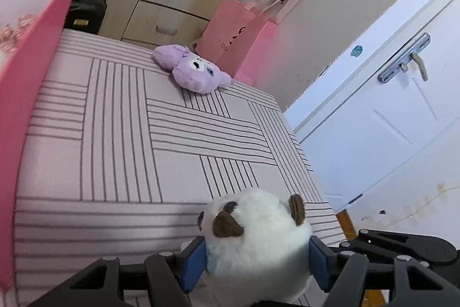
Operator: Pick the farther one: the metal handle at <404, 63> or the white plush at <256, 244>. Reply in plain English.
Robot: The metal handle is deeper.
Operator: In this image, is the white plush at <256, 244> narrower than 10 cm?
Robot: Yes.
